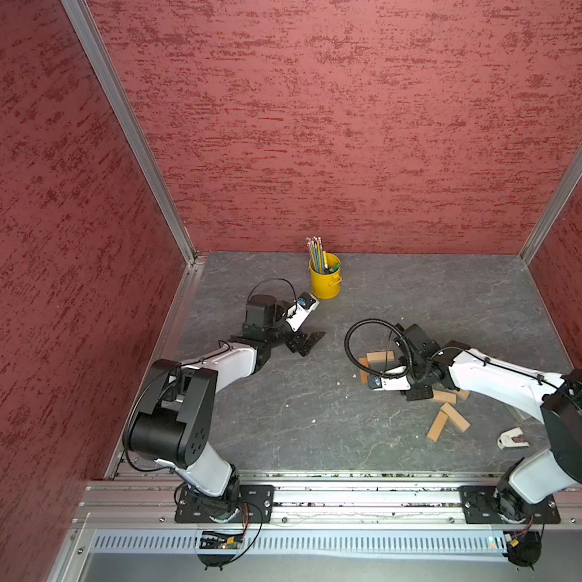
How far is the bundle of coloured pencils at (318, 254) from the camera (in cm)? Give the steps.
True size ≈ 11.3 cm
Endpoints: (314, 235), (321, 272)
Size in pixels = √((321 − 314)² + (272 − 235)²) = 38 px
Focal length ≈ 350 px
Depth = focal length × true size ÷ size in pixels = 350 × 11.3 ÷ 38 = 104.1 cm
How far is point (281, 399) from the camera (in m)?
0.91
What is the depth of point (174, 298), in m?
1.18
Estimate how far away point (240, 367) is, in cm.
63.8
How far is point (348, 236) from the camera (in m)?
1.21
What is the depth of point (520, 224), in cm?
117.4
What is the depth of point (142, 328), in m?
1.00
